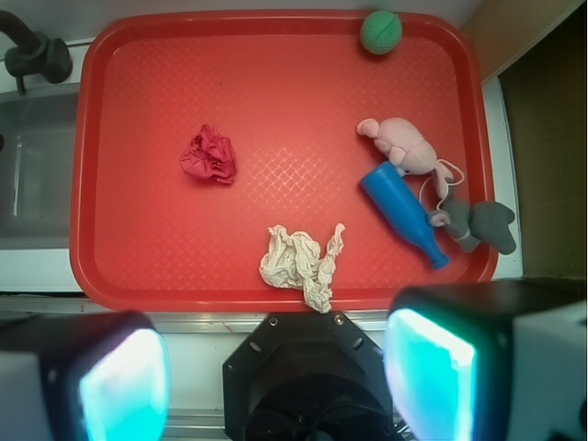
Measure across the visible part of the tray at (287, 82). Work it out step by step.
Actual size ≈ 41.9 cm
Opposite edges: (74, 161), (489, 161)
Size in pixels = 489 - 74 = 415 px
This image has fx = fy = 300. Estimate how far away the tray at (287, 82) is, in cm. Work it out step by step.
Distance from the camera = focal length × actual size / size in pixels = 300 × 41.9 / 415 = 30.3 cm
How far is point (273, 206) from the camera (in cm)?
30.6
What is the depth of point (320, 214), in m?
0.30
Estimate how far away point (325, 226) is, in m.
0.30
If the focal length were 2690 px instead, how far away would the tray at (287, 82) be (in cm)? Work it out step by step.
Distance from the camera = focal length × actual size / size in pixels = 2690 × 41.9 / 415 = 271.6 cm
